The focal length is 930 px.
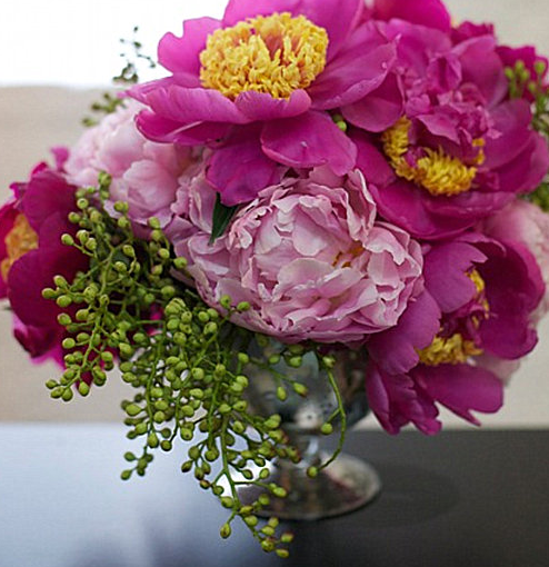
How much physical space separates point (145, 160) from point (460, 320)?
8.8 inches

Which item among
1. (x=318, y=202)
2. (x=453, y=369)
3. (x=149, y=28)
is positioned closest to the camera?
(x=318, y=202)

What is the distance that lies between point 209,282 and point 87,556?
0.22m

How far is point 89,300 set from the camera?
52 centimetres

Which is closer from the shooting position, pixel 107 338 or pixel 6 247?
pixel 107 338

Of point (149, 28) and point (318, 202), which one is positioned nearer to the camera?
point (318, 202)

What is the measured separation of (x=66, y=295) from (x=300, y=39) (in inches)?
8.0

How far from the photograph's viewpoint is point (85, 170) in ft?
2.02

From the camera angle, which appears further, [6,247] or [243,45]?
[6,247]

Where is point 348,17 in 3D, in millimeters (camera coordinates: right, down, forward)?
(48, -172, 598)

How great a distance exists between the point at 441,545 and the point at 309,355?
0.16 m

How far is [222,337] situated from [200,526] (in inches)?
6.8

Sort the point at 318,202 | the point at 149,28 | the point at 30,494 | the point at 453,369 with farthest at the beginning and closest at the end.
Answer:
the point at 149,28 > the point at 30,494 > the point at 453,369 > the point at 318,202

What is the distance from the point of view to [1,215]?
2.14ft

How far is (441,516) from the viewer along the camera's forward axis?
701 mm

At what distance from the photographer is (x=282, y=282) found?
0.52m

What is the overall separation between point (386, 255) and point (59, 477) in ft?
1.29

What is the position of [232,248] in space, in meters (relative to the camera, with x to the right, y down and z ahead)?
(-0.02, -0.02, 0.54)

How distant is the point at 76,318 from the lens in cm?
58

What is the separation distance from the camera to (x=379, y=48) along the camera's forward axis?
57 cm

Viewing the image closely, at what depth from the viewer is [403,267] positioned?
1.77ft

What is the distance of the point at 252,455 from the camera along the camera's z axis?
51cm

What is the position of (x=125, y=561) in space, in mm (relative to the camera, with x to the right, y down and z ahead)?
(-100, 185, 626)
